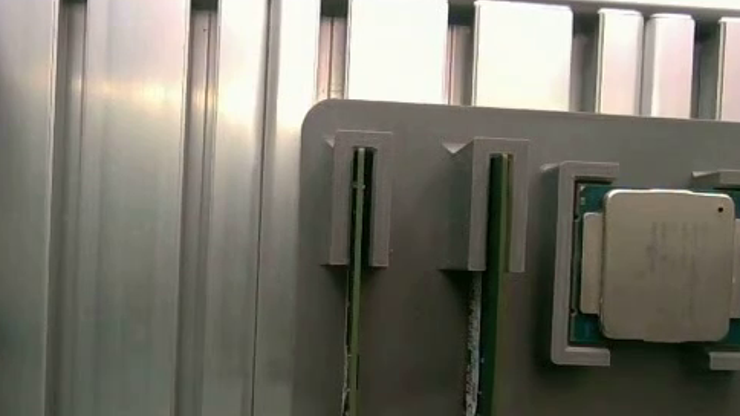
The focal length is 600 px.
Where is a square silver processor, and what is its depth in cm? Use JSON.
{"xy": [667, 274], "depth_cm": 17.0}
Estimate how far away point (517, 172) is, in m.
0.159
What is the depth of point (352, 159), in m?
0.161
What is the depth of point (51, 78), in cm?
18.2
